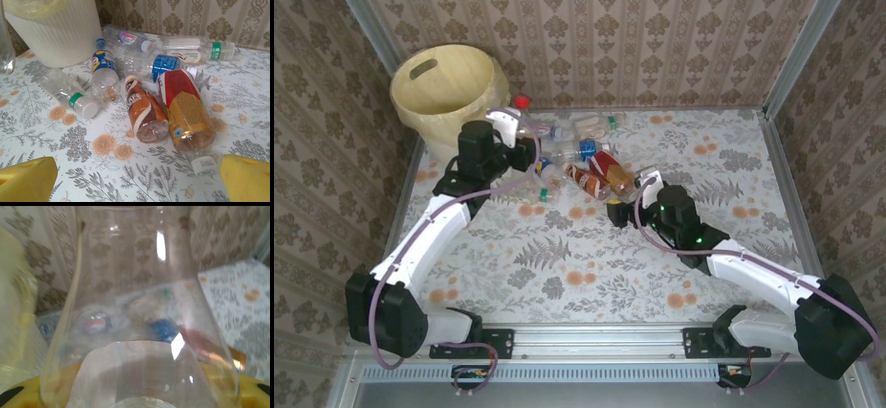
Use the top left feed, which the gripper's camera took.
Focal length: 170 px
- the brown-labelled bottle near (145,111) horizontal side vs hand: right
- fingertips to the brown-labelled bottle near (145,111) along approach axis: 158 millimetres
